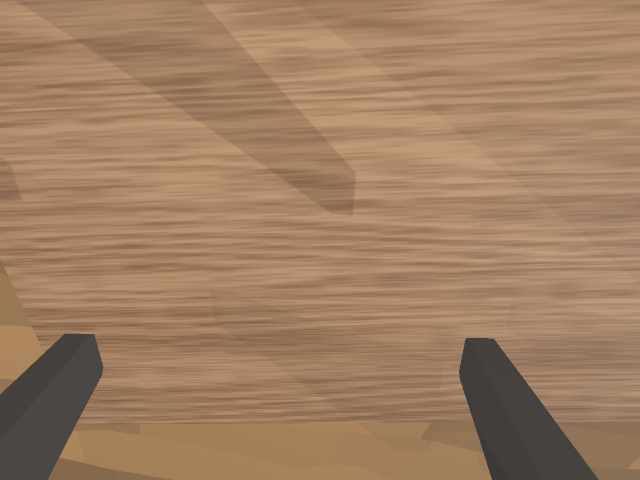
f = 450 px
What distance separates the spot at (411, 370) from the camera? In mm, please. 177
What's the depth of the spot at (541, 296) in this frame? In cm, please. 15.8
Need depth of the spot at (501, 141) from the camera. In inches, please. 5.2
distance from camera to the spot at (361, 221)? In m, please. 0.146
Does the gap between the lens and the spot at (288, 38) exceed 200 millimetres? Nope
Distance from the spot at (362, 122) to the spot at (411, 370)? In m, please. 0.100
